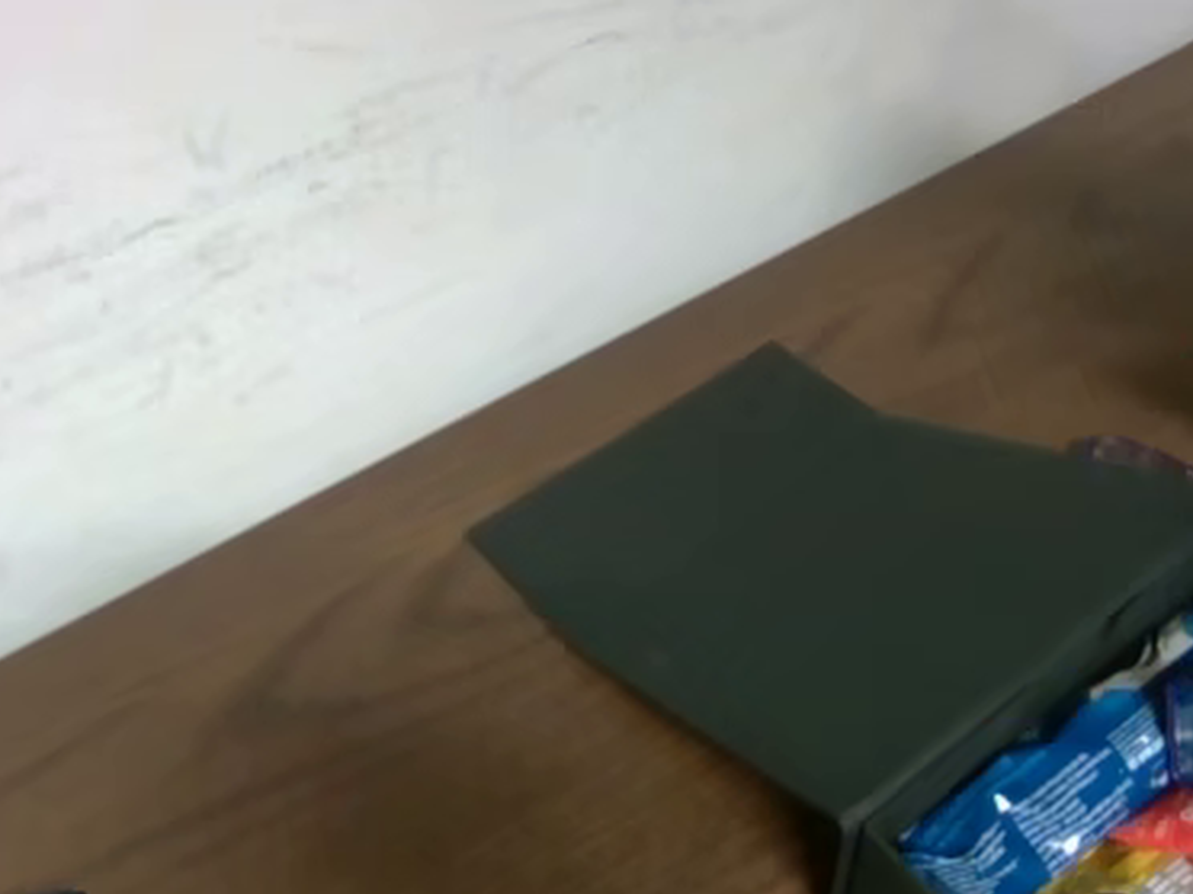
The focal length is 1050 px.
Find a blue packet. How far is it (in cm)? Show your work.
Position in the image: (1066, 786)
Edge pixels: (1075, 714), (1149, 803)
Size in the image = √((1149 − 1075)² + (803 − 714)²) = 116 px
True size ≈ 3.7 cm
Distance from the camera = focal length × true size / size in the image = 1050 × 3.7 / 116 = 33.5 cm
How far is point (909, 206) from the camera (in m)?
0.633
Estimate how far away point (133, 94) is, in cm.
39.2
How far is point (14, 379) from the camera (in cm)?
43.5
